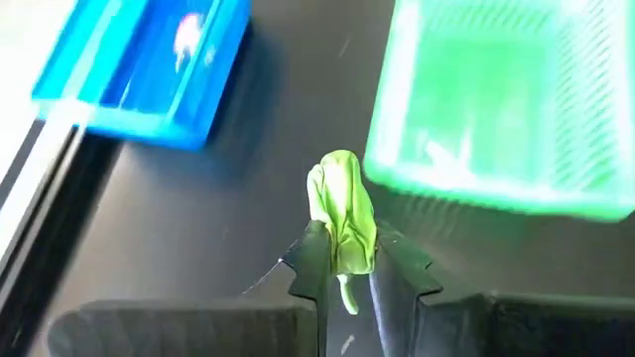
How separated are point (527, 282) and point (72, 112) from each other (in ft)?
0.914

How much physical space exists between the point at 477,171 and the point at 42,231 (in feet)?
0.953

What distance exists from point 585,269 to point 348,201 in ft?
0.502

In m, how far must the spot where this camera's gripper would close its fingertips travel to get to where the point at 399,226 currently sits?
0.091

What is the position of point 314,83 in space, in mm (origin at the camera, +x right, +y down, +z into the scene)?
(-4, -71, 233)

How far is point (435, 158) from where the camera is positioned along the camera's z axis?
0.198 m

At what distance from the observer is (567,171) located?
17.1 cm

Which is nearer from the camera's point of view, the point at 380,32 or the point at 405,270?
the point at 405,270

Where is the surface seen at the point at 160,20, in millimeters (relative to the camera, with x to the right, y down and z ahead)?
(-136, -138, 272)

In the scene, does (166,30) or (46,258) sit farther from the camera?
(166,30)

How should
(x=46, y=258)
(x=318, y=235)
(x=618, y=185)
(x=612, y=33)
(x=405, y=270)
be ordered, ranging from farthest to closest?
(x=46, y=258)
(x=612, y=33)
(x=618, y=185)
(x=318, y=235)
(x=405, y=270)

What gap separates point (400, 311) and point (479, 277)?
0.131 m

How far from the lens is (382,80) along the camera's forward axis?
159mm

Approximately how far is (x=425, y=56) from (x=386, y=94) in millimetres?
88

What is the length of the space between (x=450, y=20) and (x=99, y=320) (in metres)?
0.254

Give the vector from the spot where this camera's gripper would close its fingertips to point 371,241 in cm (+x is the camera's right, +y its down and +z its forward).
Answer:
(0.5, -0.2, -1.8)

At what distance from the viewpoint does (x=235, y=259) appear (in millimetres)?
202

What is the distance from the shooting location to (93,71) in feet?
0.779

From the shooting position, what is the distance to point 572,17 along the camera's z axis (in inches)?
7.65

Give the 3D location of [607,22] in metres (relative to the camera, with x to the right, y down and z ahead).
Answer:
(0.150, -0.083, 0.167)

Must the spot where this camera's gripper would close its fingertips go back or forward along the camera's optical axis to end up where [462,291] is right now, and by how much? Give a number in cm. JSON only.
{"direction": "back", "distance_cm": 4.8}

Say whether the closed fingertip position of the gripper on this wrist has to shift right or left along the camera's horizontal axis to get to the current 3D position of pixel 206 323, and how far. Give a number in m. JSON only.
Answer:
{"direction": "left", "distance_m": 0.022}

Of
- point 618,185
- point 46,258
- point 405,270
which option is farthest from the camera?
point 46,258

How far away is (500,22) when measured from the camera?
0.214 m

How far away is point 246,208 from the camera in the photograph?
0.211 m

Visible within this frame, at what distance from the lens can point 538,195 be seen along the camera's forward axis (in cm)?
13.2

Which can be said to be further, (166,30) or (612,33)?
(166,30)
